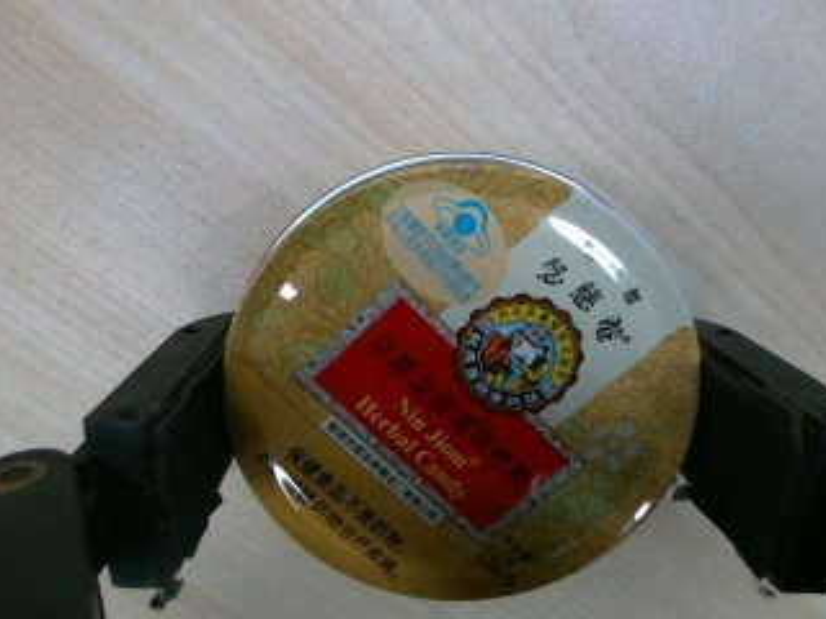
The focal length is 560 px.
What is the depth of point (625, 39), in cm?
9.0
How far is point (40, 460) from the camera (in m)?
0.06
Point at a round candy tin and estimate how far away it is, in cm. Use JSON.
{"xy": [463, 341], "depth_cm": 7.0}
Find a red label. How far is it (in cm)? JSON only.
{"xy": [476, 452], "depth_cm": 7.3}
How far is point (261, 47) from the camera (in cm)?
9.1
